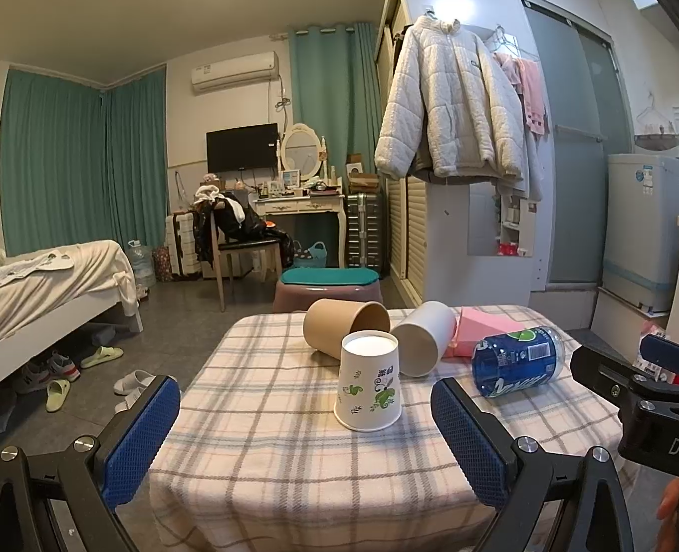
Operator: what's the real distance the checked tablecloth @ <266, 449> to the point at <347, 47>
(in metres) Round it.
Robot: 3.23 m
Operator: Can you see whether the point at <152, 207> or the checked tablecloth @ <266, 449> is farther from the camera?
Robot: The point at <152, 207>
Operator: Tell me which of the cup @ <368, 383> and the point at <347, 47> sits nearer to the lens.
Robot: The cup @ <368, 383>
Operator: What's the distance between the cup @ <368, 383> and the point at <198, 73> (metres)? Round it.
Robot: 3.35 m
Operator: Estimate the camera's range to the point at <216, 65>. (in metres) Round it.
Robot: 2.37 m
